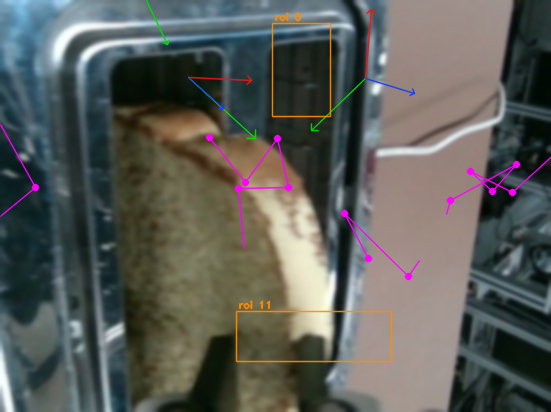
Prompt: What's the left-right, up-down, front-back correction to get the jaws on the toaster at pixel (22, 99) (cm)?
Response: 5 left, 8 up and 3 back

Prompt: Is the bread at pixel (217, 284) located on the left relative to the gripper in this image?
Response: Yep.

